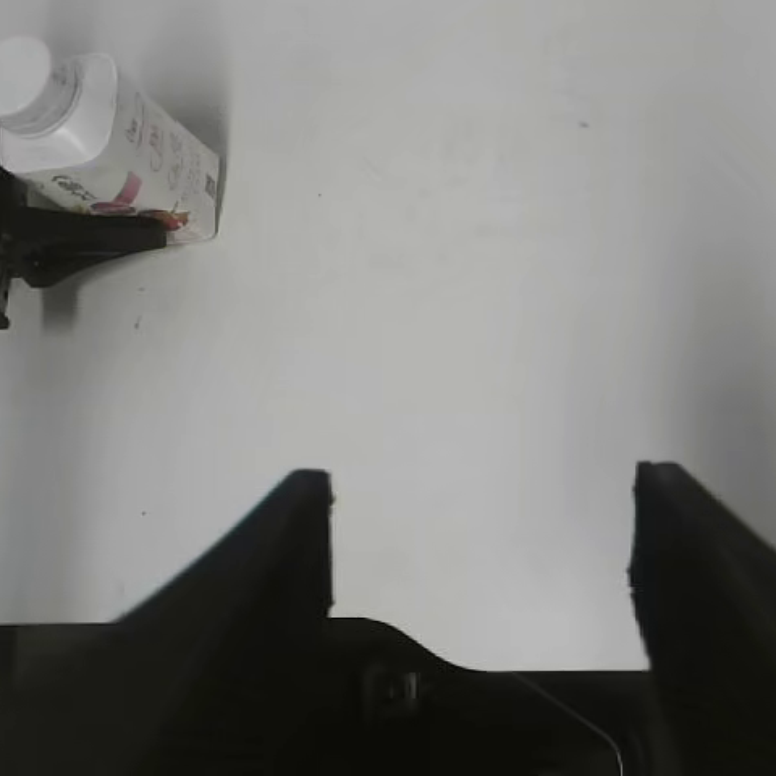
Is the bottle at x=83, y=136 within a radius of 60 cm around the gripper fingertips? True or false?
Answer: True
